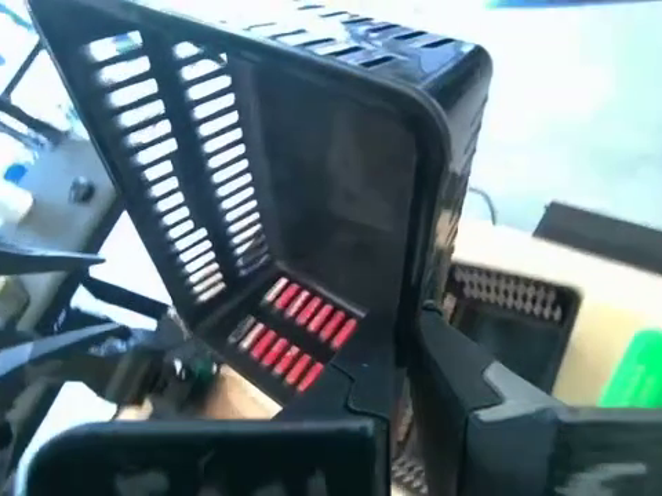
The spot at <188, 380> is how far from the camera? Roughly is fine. ~69 cm.
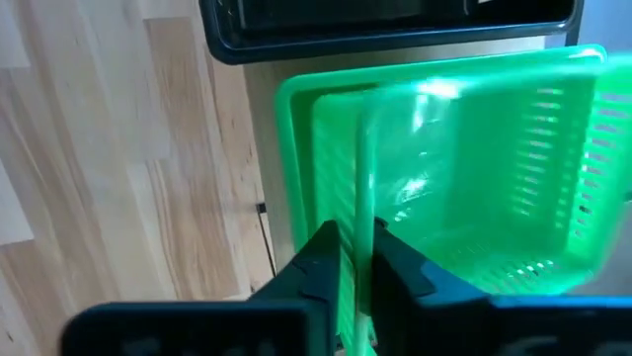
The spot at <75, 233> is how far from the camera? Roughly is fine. ~30 cm.
